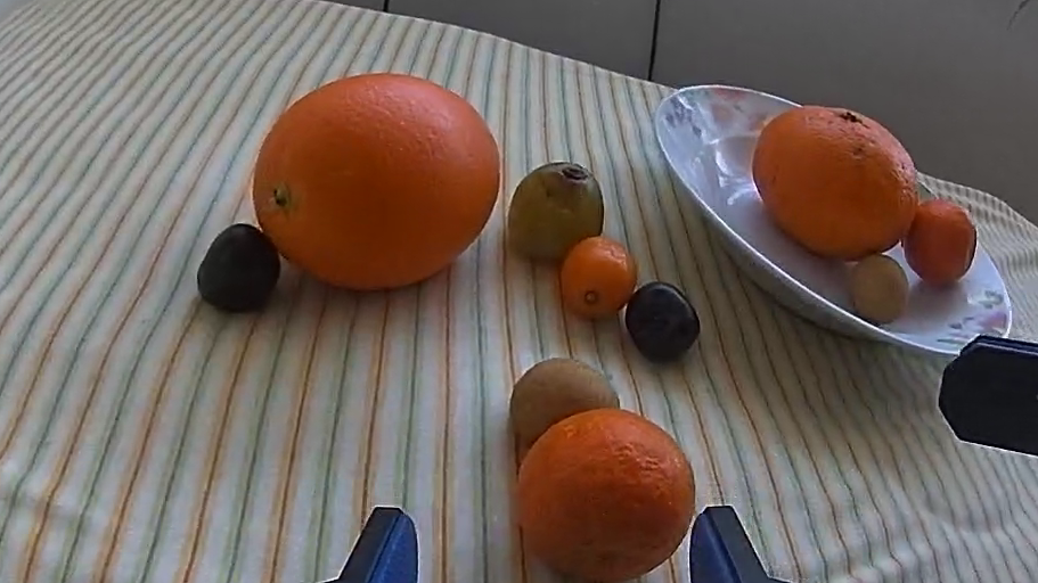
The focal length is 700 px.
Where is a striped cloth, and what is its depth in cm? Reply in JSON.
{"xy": [2, 442], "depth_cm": 13.0}
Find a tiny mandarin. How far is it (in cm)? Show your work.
Position in the image: (597, 277)
Opposite edges: (597, 236), (597, 320)
Size in pixels = 320 - 236 = 84 px
True size: about 2.7 cm
Depth = focal length * true size / size in pixels = 700 * 2.7 / 84 = 22.5 cm
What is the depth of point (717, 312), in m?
0.249
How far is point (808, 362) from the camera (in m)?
0.246
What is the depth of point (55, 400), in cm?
14.4
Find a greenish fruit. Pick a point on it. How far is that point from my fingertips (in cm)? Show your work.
Where the fingertips would meet: at (556, 525), depth: about 13.1 cm
Greenish fruit: at (555, 211), depth: about 22.6 cm
Ahead = object depth - fingertip depth = 22.6 - 13.1 = 9.5 cm
Right of the fingertips: about 0.0 cm
Down from the fingertips: about -7.8 cm
Total distance = sqrt(ahead^2 + right^2 + down^2) = sqrt(9.5^2 + 0.0^2 + (-7.8)^2) = 12.3 cm
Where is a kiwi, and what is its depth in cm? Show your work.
Position in the image: (563, 399)
Opposite edges: (510, 422), (600, 372)
Size in pixels = sqrt((600 - 510)^2 + (422 - 372)^2) = 103 px
True size: about 2.6 cm
Depth = focal length * true size / size in pixels = 700 * 2.6 / 103 = 17.7 cm
